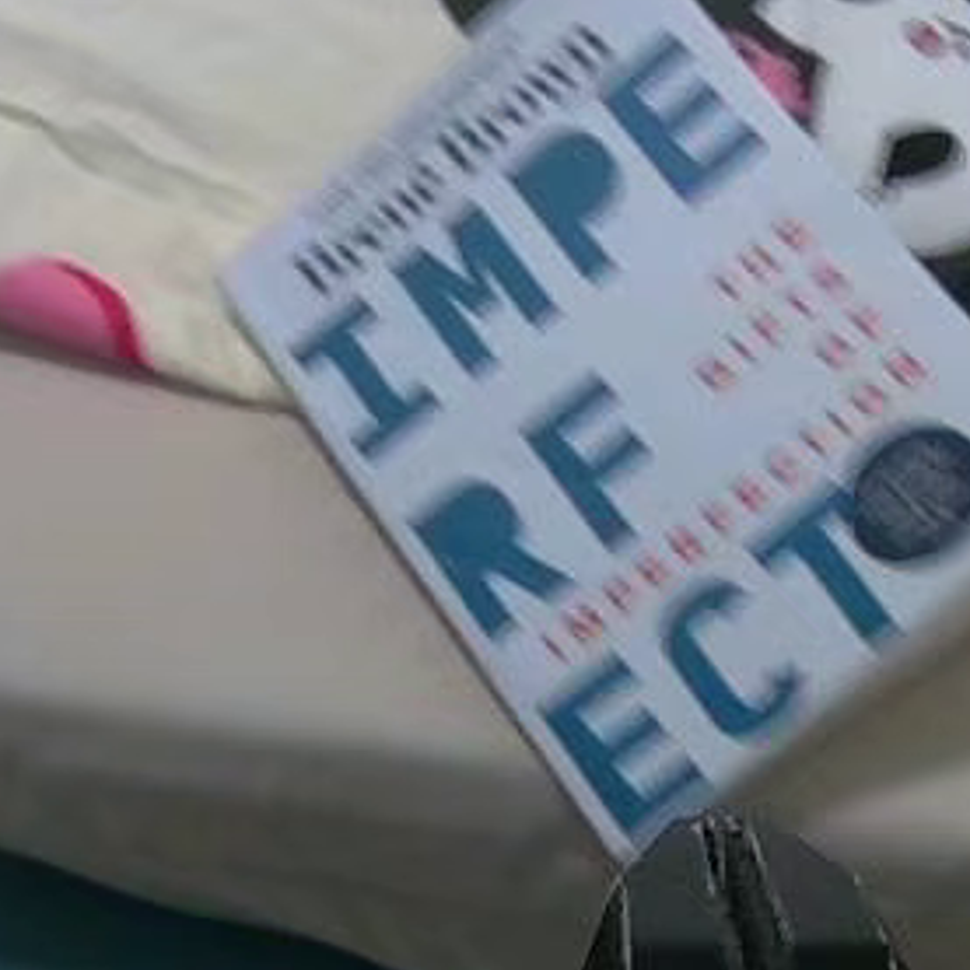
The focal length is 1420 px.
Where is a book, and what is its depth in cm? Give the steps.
Location: (653, 537)
Edges: (407, 561), (861, 198)
Apparent size = sqrt((861 - 407)**2 + (561 - 198)**2) = 581 px
True size ~ 14.5 cm
Depth = focal length * true size / apparent size = 1420 * 14.5 / 581 = 35.4 cm
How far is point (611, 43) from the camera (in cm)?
37.1
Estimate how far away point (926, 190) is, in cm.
39.3
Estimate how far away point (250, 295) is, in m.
0.393
